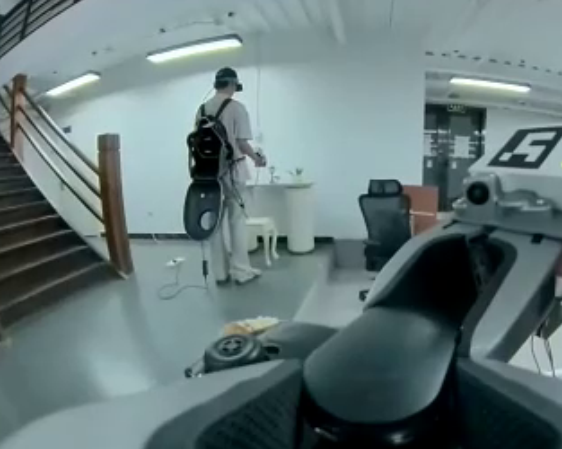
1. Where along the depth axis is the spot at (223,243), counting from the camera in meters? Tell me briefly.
About 2.34 m from the camera.
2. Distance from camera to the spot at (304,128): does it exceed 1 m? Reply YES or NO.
YES
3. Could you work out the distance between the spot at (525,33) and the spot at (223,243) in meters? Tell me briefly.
3.89 m or so.
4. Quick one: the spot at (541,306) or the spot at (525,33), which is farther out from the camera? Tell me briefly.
The spot at (525,33), I'd say.
